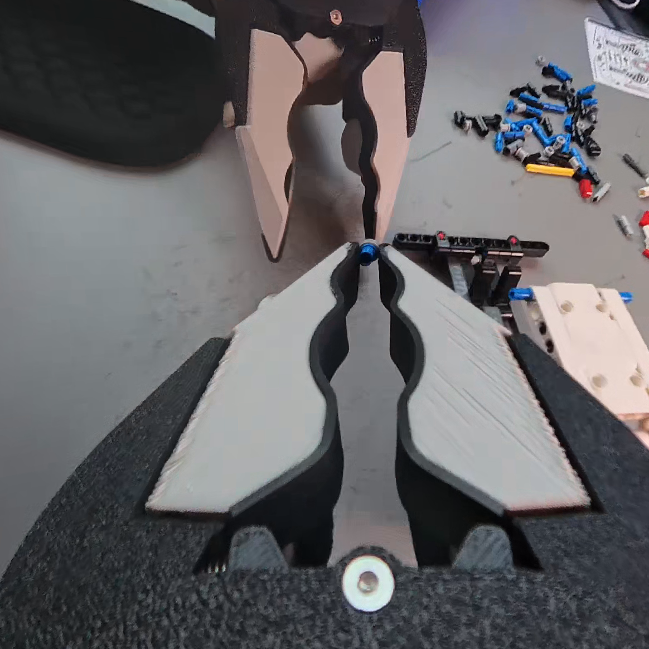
Input: Which is closer to where the photo was taken from, the sticker sheet at <643, 63> or the grey table at <11, 338>?
Output: The grey table
Input: Which is closer to where the photo was taken from, the spot at <493, 437> or the spot at <291, 20>?
Output: The spot at <493, 437>
Input: Which is closer to where the photo was taken from, the spot at <218, 373> or the spot at <47, 218>?
Output: The spot at <218, 373>
Input: Which is closer to where the photo was taken from, the spot at <108, 588> or the spot at <398, 358>?
Output: The spot at <108, 588>
Input: distance camera the spot at <185, 400>
Round it. Spell it out.
Output: Eight centimetres
Input: Tell me the distance between the sticker sheet at <643, 63> and the spot at <47, 218>. Round it. Spell it out.
Output: Fifty-three centimetres
